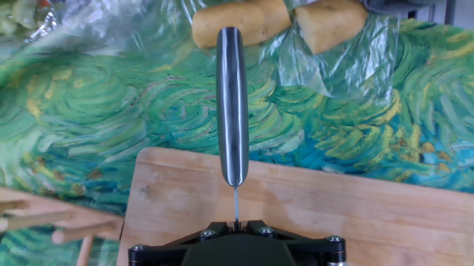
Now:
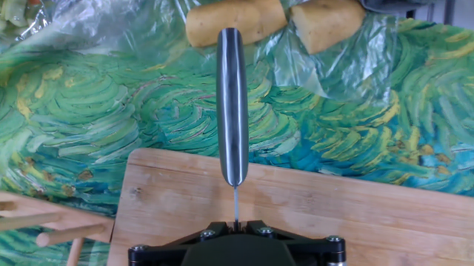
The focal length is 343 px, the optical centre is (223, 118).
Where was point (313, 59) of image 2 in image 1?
[317, 59]
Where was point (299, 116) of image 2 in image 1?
[303, 115]
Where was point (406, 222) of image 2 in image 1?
[407, 218]
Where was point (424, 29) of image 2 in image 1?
[425, 29]
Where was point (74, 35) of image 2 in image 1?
[83, 36]
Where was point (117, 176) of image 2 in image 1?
[126, 174]
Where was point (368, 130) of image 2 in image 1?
[370, 128]
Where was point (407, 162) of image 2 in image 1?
[408, 159]
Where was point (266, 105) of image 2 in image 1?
[270, 104]
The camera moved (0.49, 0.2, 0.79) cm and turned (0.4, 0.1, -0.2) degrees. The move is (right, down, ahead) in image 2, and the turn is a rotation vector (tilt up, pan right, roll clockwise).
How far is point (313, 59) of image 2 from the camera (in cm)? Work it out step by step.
In image 1: (317, 59)
Lens distortion: small
Corrected for the turn = (317, 59) rotated by (-0.4, -0.1, 0.2) degrees = (316, 62)
Parallax in x = 316 − 313 = 3 px, too small to triangulate
Depth by eye ≈ 35.7 cm
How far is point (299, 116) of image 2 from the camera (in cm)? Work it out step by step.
In image 1: (303, 115)
Lens distortion: small
Corrected for the turn = (303, 115) rotated by (-0.4, -0.1, 0.2) degrees = (302, 118)
Parallax in x = 302 − 299 = 3 px, too small to triangulate
Depth by eye ≈ 34.3 cm
